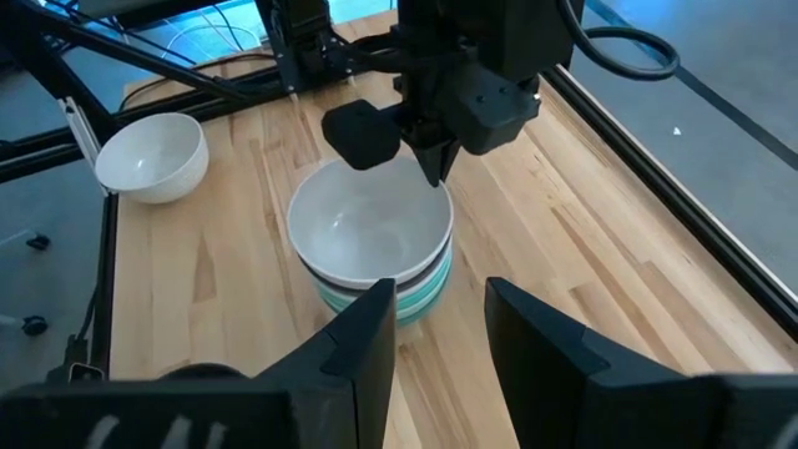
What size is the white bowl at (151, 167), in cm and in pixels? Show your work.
True size: about 15.5 cm
Edges: (99, 179), (206, 143)
Apparent size = sqrt((206 - 99)^2 + (179 - 143)^2) = 113 px
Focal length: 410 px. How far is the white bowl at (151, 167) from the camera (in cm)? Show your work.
Distance = focal length * true size / apparent size = 410 * 15.5 / 113 = 56.2 cm
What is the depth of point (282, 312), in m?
0.505
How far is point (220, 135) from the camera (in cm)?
69.5
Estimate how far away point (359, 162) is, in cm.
30.7
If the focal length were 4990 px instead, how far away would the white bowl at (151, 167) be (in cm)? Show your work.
Distance = focal length * true size / apparent size = 4990 * 15.5 / 113 = 684.5 cm
